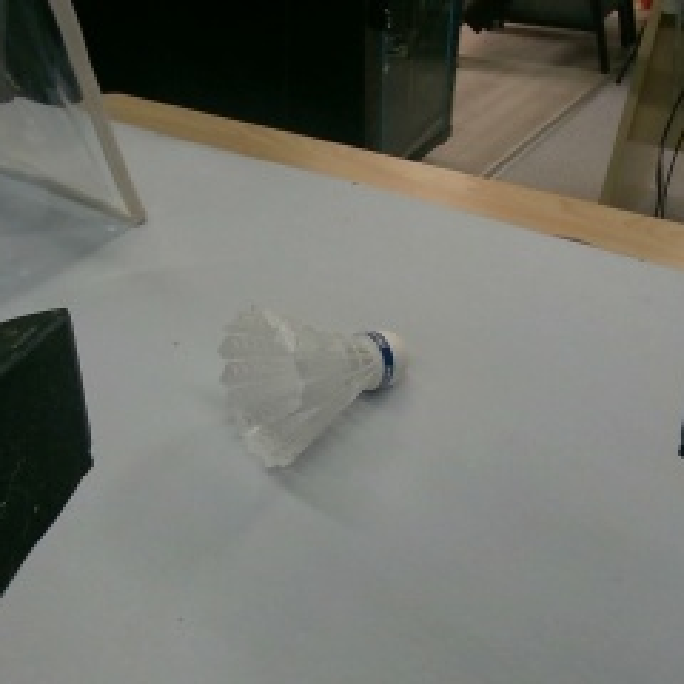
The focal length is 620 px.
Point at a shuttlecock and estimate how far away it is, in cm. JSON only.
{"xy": [306, 374], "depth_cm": 23.2}
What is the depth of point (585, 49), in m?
3.26
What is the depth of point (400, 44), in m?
1.64
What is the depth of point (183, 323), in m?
0.33
